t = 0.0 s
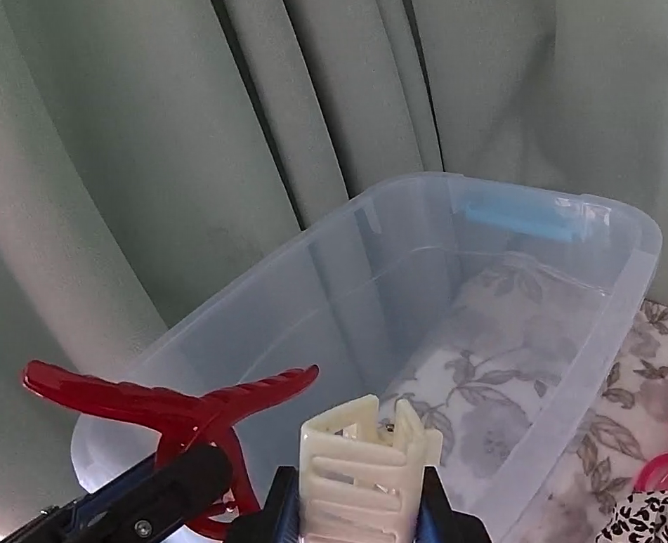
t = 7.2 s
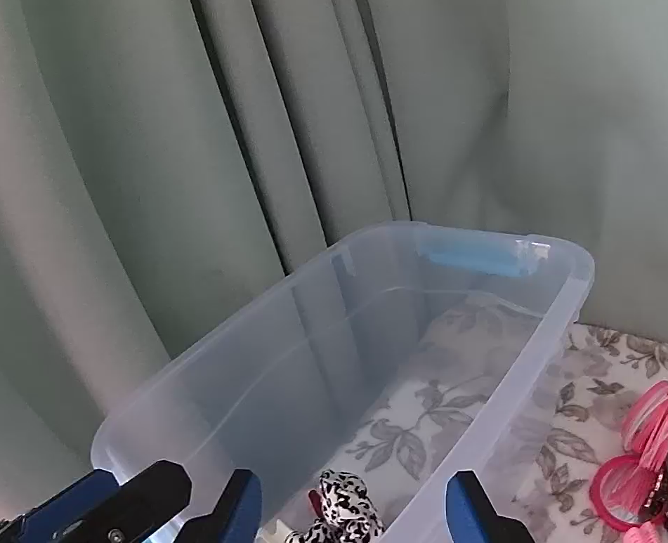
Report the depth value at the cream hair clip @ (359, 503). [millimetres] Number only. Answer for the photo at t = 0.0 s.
94
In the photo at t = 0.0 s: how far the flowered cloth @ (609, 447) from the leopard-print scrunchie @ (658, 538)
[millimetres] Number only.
86
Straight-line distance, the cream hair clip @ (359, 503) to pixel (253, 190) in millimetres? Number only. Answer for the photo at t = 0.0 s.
311
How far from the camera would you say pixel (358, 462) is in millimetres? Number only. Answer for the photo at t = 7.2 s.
357
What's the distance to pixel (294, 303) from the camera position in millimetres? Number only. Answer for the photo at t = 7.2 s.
344
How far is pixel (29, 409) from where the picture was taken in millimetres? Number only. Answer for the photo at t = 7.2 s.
239
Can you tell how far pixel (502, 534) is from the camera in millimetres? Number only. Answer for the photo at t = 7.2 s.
74
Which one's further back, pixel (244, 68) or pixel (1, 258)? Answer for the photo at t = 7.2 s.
pixel (244, 68)
